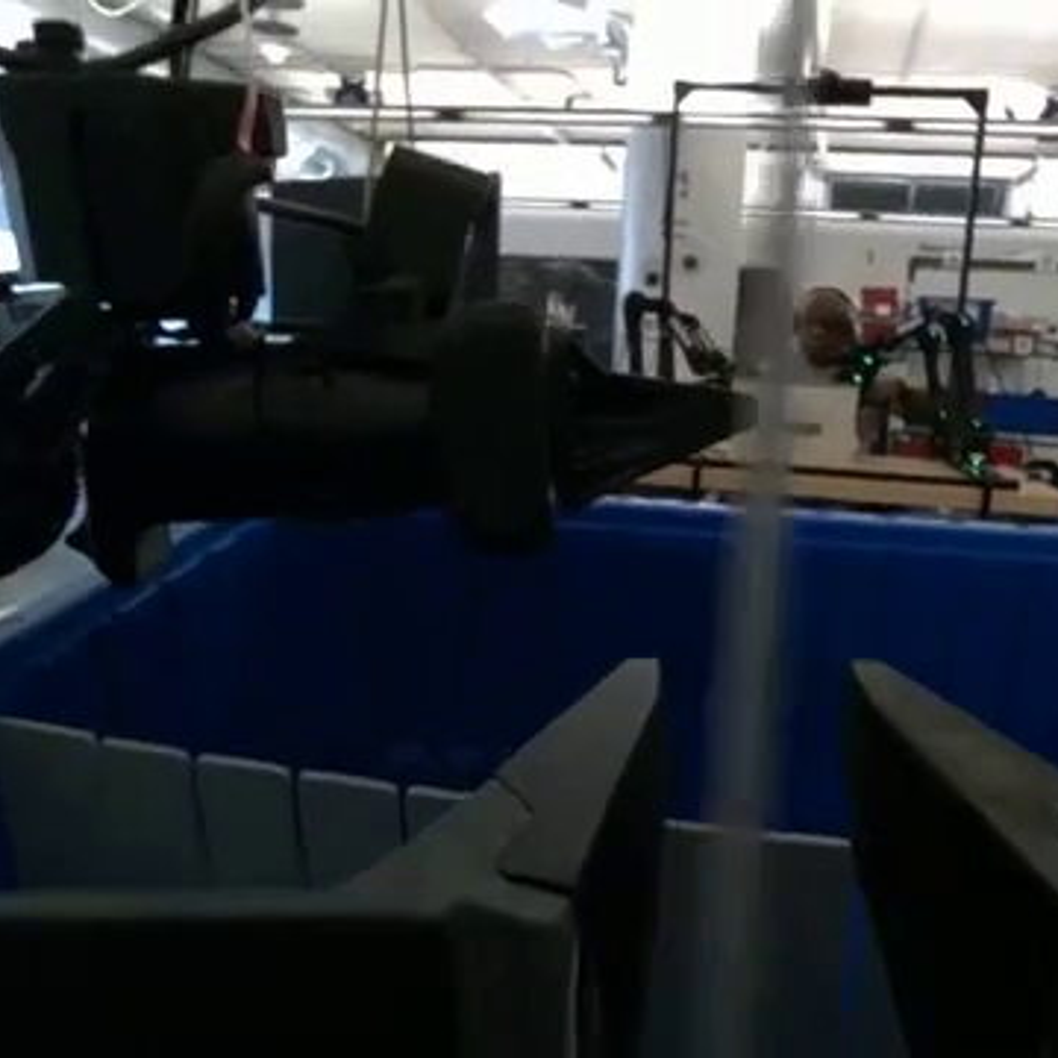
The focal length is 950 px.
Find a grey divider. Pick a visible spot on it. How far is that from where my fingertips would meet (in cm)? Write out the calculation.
Where the fingertips would meet: pixel (752, 693), depth ≈ 10.9 cm
Grey divider: pixel (348, 833), depth ≈ 26.5 cm
Ahead = object depth − fingertip depth = 26.5 − 10.9 = 15.6 cm
Right of the fingertips ≈ -9.8 cm
Down from the fingertips ≈ 6.6 cm
Total distance = √(ahead² + right² + down²) = √(15.6² + (-9.8)² + 6.6²) = 19.6 cm
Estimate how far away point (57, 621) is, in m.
0.310
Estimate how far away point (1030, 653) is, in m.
0.434
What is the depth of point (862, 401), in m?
2.351
